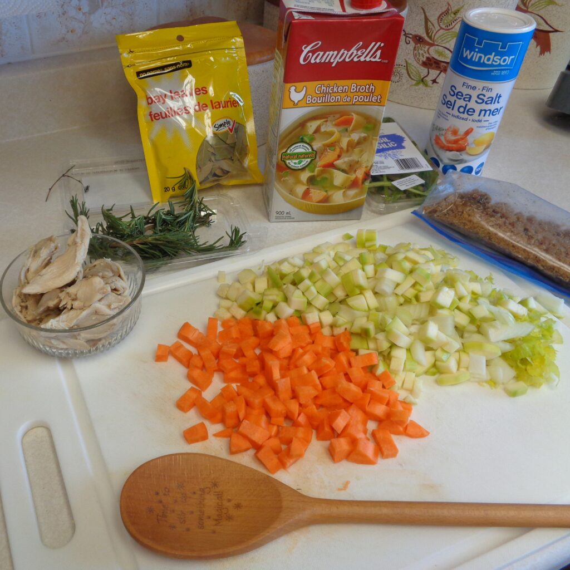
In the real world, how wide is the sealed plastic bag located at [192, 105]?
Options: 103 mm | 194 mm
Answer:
103 mm
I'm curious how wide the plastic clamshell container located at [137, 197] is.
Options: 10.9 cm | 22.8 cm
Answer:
10.9 cm
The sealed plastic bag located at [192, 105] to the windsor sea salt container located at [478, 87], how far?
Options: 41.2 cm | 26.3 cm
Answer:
26.3 cm
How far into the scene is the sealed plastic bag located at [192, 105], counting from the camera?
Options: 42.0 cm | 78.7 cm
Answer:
78.7 cm
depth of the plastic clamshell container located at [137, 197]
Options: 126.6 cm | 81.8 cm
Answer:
81.8 cm
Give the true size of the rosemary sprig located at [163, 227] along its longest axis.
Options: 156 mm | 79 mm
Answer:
156 mm
